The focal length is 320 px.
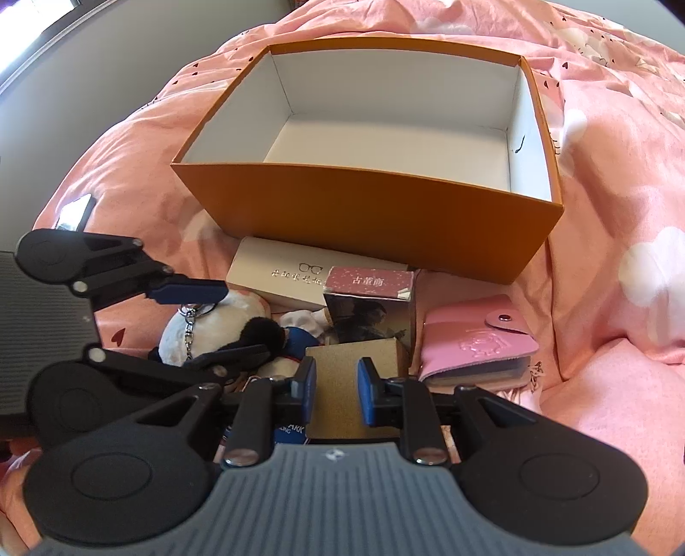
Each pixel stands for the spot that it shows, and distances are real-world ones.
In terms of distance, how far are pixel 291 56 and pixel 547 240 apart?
304 mm

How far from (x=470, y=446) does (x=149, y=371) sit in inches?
5.19

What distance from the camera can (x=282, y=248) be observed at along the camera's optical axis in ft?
0.875

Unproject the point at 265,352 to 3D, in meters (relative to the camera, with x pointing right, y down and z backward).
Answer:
(-0.052, 0.027, -0.195)

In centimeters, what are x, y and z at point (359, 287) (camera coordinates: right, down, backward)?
(0.6, -1.3, -19.4)

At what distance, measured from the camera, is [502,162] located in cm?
26.0

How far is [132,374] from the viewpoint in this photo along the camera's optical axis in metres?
0.119

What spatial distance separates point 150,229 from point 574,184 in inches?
15.74

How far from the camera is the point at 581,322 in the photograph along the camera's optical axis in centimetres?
18.7

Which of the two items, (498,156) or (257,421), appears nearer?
(257,421)

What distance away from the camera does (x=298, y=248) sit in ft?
0.868

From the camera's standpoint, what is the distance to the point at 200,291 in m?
0.189

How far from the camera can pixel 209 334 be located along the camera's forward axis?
0.624 feet

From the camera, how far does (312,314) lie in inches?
9.33

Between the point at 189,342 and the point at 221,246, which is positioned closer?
the point at 189,342

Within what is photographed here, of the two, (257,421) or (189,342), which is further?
(189,342)

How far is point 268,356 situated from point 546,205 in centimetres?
18.8

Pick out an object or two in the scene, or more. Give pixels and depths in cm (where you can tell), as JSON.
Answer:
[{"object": "phone", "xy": [77, 210]}, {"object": "pink card holder", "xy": [475, 338], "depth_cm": 17.9}, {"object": "white glasses case", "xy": [278, 270]}, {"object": "orange box", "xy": [364, 214], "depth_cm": 21.3}, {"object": "small brown cardboard box", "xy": [338, 368]}]
